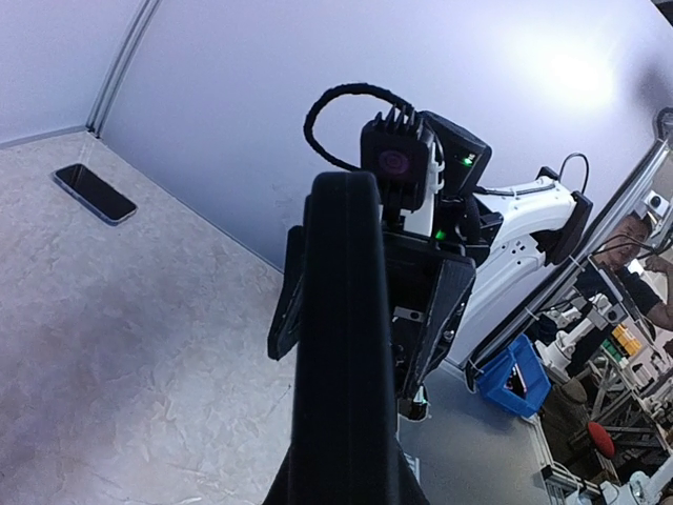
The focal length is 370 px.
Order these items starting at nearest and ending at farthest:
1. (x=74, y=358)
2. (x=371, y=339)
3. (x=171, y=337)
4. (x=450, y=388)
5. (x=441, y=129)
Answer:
1. (x=371, y=339)
2. (x=441, y=129)
3. (x=74, y=358)
4. (x=171, y=337)
5. (x=450, y=388)

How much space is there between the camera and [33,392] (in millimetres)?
245

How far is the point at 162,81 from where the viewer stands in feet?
2.149

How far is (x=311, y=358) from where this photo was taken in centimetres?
6.1

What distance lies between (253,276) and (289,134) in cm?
27.1

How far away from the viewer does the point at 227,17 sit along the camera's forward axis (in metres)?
0.592

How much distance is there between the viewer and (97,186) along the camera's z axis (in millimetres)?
514

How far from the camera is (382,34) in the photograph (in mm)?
577

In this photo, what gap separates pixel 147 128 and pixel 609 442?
10.076 ft

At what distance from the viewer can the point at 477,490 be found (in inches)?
19.44

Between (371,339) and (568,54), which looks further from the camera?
(568,54)

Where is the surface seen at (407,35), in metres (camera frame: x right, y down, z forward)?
(0.123, -0.384, 0.572)

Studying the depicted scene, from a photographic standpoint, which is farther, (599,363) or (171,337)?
(599,363)

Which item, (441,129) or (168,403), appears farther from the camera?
(168,403)

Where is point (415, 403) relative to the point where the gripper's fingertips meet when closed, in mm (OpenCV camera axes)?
(133, 207, 501)

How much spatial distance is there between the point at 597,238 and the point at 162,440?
2.652 ft

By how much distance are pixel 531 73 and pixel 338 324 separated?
27.57 inches

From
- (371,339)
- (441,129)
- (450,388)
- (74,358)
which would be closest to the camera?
(371,339)

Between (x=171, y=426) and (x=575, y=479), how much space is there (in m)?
0.832

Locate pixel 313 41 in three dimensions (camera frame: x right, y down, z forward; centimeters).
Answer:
(-4.3, -38.1, 59.6)

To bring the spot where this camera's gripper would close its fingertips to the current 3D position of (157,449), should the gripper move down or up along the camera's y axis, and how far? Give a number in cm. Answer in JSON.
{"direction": "down", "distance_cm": 13.7}

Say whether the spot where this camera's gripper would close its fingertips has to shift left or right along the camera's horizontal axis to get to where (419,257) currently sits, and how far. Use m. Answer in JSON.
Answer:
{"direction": "right", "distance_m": 0.045}

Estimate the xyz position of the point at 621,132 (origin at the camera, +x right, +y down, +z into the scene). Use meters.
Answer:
(0.572, -0.244, 0.568)

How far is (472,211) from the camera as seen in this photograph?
0.303 metres

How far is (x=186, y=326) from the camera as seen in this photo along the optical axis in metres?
0.444

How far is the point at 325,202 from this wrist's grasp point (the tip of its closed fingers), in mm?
63

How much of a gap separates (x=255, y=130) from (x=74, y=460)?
0.611 meters
